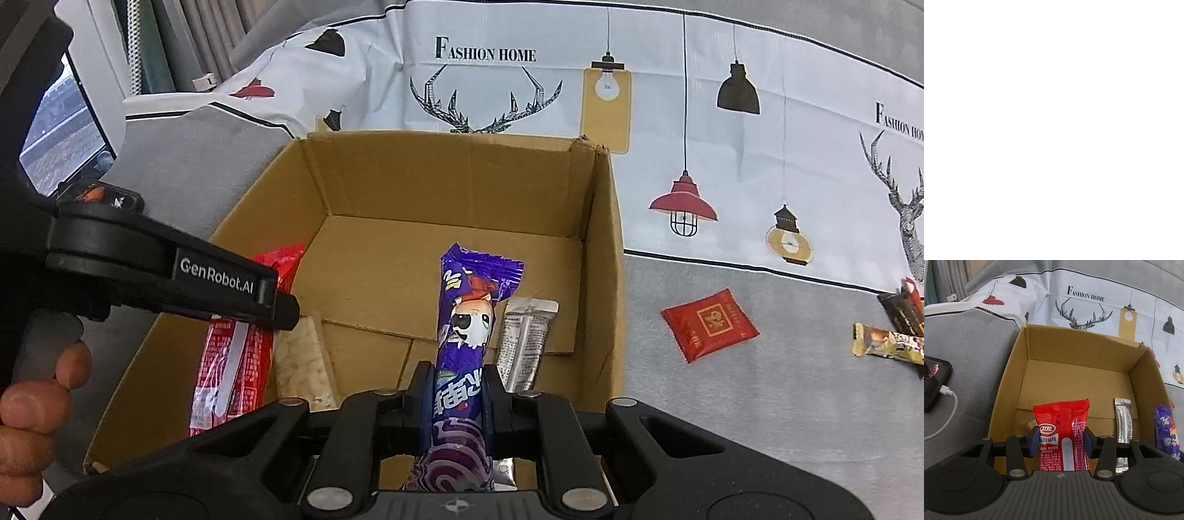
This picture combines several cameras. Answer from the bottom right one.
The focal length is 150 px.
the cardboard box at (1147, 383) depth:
11.0 inches
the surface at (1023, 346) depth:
11.9 inches
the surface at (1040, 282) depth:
15.4 inches
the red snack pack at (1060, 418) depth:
6.1 inches
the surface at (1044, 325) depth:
11.1 inches
